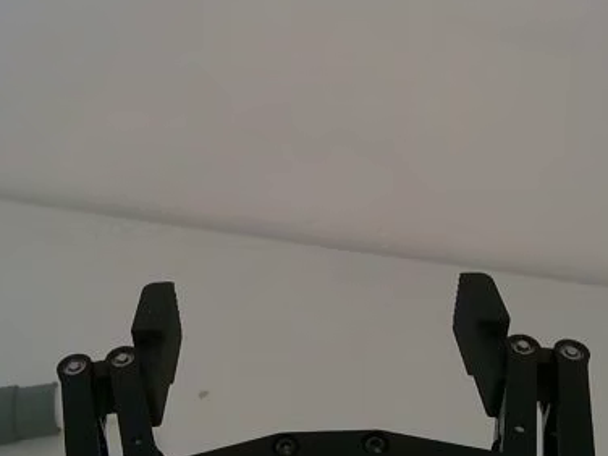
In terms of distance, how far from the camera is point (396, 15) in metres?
0.362

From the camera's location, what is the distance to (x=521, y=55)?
357 millimetres

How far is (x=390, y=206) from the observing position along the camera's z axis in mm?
427

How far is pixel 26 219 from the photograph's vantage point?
45.0 cm

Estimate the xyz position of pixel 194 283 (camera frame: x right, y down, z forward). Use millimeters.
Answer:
(-69, 35, 399)

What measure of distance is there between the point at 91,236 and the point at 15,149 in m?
0.098

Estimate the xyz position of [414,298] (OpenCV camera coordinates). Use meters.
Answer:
(0.070, 0.044, 0.402)

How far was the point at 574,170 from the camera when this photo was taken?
1.259 feet

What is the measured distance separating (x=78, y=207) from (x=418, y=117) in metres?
0.266

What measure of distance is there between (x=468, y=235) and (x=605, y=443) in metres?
0.156

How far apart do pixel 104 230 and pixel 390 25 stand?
238 millimetres

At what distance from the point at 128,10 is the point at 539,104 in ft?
0.829

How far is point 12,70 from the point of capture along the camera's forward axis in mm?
430

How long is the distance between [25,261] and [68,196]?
0.283ft

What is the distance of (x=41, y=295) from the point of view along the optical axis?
1.248ft

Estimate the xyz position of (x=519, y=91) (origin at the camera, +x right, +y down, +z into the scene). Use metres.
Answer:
(0.124, -0.079, 0.368)

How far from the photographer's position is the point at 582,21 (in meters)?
0.341

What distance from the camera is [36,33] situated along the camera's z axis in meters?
0.411
